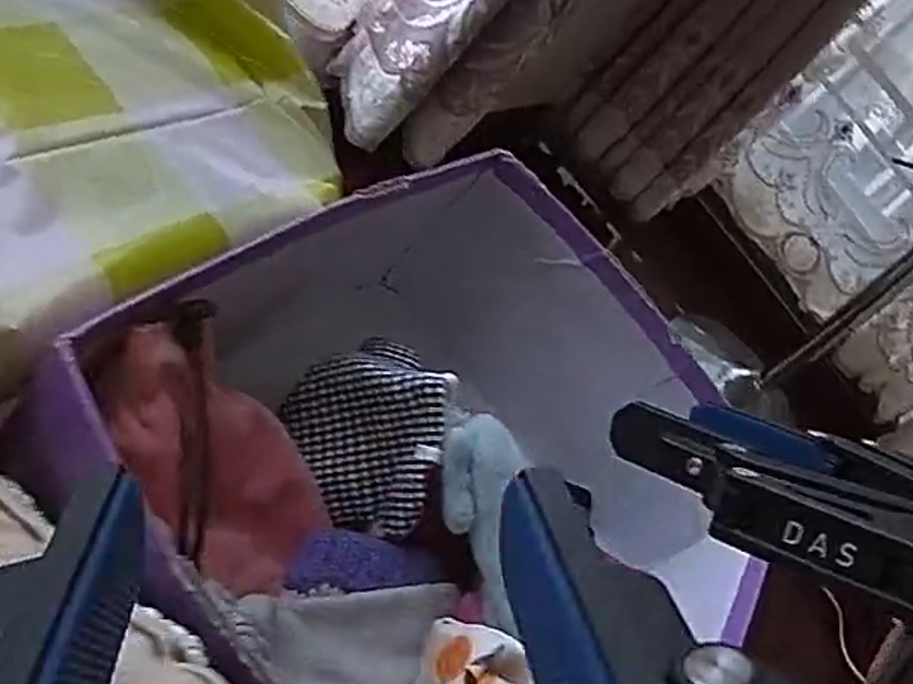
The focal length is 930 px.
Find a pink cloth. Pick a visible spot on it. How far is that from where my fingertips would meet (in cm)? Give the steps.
Where the fingertips would meet: at (321, 471), depth ≈ 13.1 cm
Pink cloth: at (220, 469), depth ≈ 29.0 cm
Ahead = object depth − fingertip depth = 29.0 − 13.1 = 15.9 cm
Right of the fingertips ≈ -3.3 cm
Down from the fingertips ≈ 4.2 cm
Distance = √(ahead² + right² + down²) = √(15.9² + (-3.3)² + 4.2²) = 16.8 cm
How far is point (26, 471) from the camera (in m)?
0.268
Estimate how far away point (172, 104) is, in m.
0.385
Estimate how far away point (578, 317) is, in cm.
47.5
